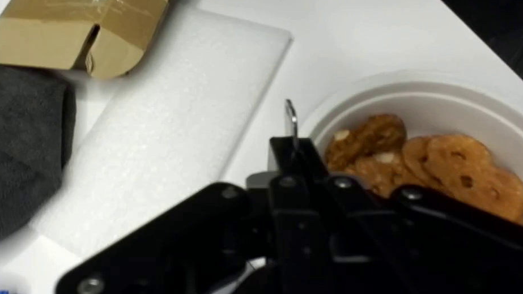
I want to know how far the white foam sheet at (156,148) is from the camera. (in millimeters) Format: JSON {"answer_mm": 318}
